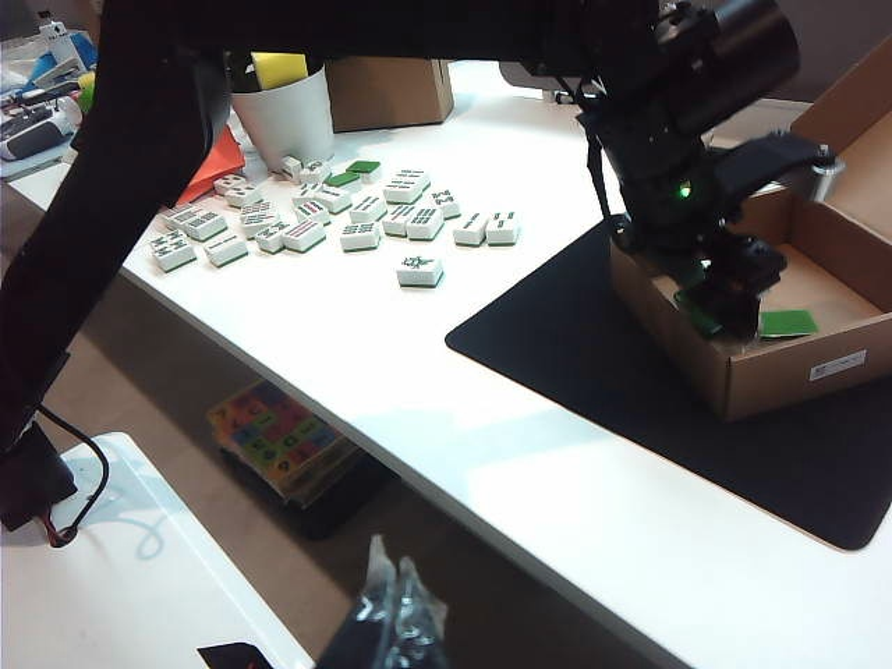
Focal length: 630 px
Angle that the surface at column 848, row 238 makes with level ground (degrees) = 89
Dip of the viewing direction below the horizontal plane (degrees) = 37
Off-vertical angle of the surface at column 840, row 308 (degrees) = 89
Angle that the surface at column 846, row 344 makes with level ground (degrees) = 87
